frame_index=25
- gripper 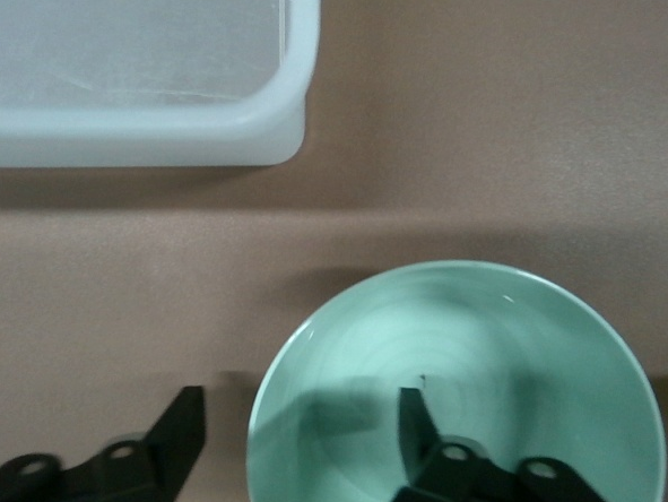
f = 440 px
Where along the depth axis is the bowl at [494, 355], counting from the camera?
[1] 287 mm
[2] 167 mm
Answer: [2] 167 mm
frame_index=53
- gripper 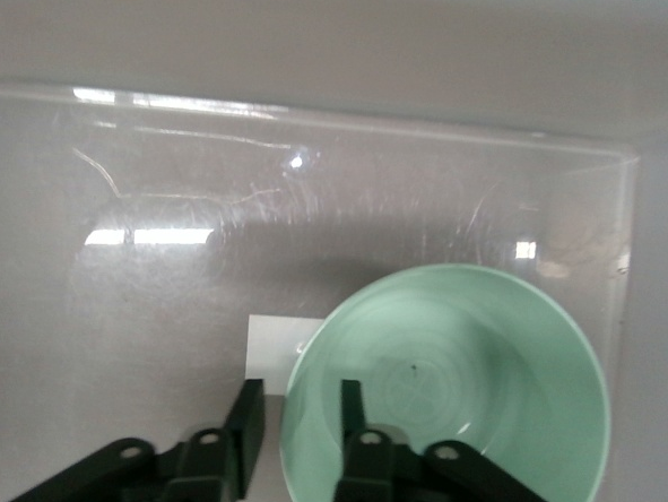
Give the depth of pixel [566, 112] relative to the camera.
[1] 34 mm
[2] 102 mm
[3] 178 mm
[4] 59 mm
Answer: [3] 178 mm
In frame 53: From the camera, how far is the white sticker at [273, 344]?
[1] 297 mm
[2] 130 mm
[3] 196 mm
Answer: [3] 196 mm
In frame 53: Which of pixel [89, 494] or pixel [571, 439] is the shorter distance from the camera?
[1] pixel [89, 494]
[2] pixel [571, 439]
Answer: [1] pixel [89, 494]
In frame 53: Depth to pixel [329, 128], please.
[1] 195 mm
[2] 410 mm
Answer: [1] 195 mm
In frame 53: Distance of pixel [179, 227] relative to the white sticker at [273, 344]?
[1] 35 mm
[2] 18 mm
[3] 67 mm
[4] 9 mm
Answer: [3] 67 mm
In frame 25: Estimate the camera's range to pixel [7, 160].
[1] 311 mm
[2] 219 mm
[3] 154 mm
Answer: [3] 154 mm
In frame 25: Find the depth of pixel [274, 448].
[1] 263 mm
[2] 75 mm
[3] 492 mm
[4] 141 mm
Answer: [4] 141 mm
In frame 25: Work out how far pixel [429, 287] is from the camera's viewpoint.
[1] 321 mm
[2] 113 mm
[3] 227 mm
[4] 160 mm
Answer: [4] 160 mm
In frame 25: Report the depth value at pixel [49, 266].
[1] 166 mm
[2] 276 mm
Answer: [1] 166 mm
